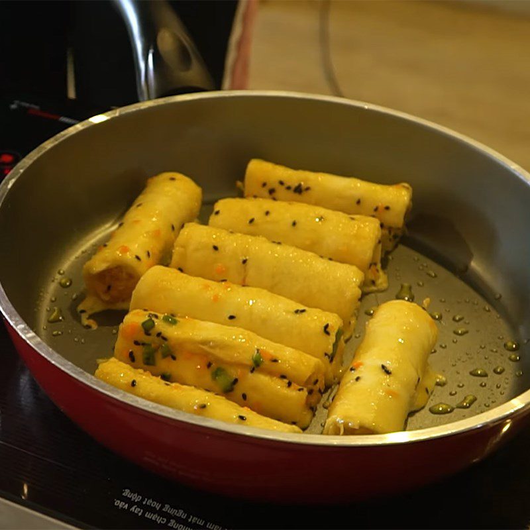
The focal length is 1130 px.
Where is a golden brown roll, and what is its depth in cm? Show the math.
Pixel: (245, 313)
Edges: (140, 279), (342, 343)
Size in pixels = sqrt((342 - 140)^2 + (343 - 279)^2) = 212 px
Physical size ≈ 10.0 cm
Depth = focal length * physical size / size in pixels = 1130 * 10.0 / 212 = 53.3 cm
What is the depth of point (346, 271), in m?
0.55
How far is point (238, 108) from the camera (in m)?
0.62
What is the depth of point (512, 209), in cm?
58.3
